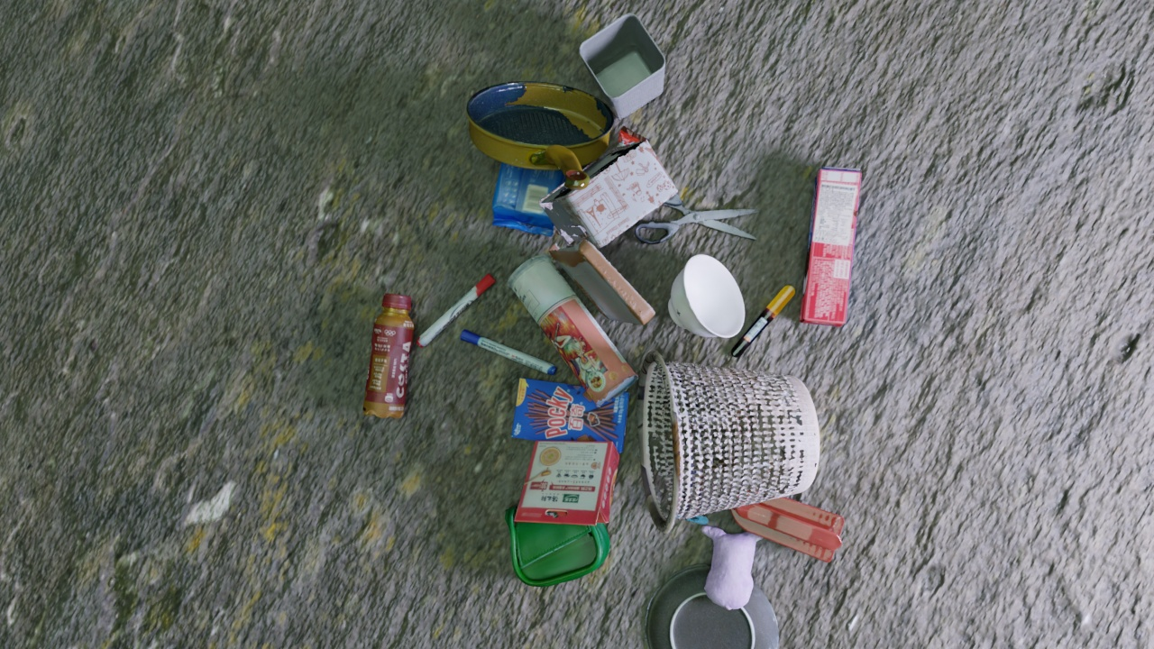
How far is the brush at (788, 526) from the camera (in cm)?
108.6
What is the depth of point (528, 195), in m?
1.143
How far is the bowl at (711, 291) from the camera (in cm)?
111.5
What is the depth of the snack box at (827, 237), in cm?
110.6
